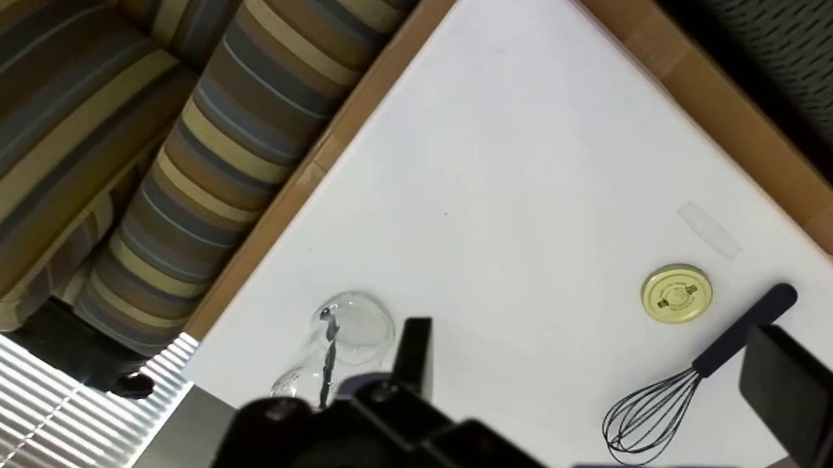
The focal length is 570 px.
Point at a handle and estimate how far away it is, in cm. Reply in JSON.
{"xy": [777, 301], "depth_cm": 55.2}
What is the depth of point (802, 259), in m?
0.547
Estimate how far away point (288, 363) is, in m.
0.679
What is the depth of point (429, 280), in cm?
60.1
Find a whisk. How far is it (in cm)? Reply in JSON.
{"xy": [641, 423], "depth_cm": 66.9}
